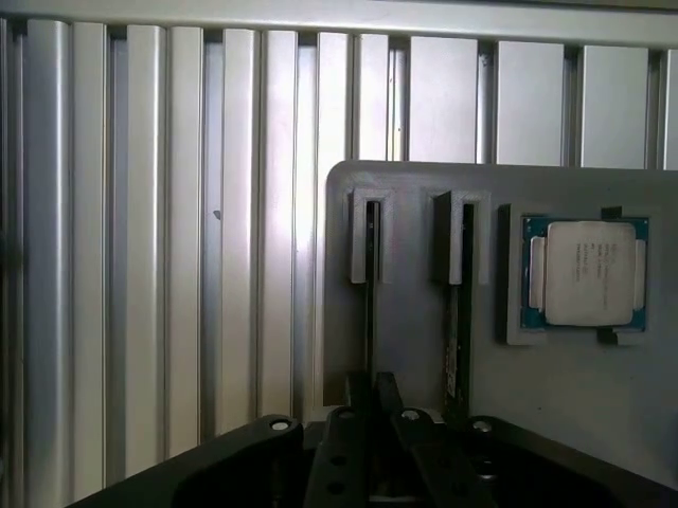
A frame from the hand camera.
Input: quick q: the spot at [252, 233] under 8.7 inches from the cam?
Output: yes
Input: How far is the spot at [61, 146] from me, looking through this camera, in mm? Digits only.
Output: 169
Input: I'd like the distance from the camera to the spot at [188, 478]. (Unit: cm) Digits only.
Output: 7.9
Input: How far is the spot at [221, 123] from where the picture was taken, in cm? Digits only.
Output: 17.5
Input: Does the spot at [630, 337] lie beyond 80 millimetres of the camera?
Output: yes
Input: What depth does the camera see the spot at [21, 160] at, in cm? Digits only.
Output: 16.9
